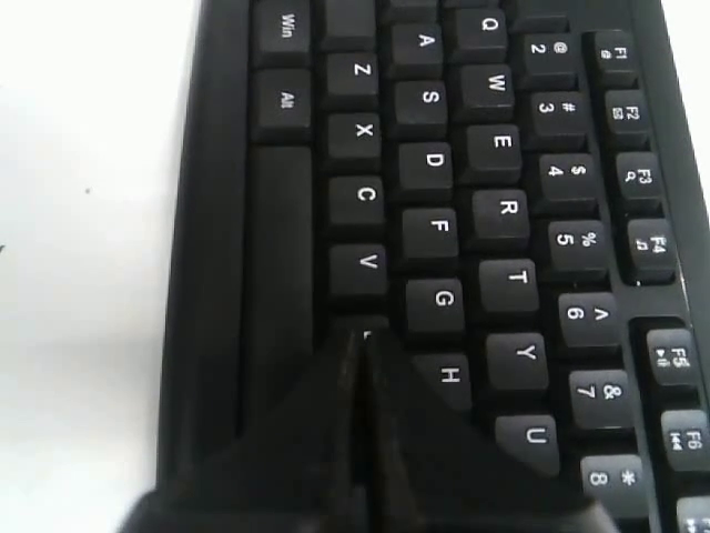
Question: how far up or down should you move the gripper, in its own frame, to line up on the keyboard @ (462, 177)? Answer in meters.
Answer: Go 0.038 meters up.

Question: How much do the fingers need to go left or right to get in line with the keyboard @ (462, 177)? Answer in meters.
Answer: From here, 0.028 meters to the right.

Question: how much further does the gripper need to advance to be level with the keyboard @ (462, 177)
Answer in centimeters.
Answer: 4.6 centimeters forward.

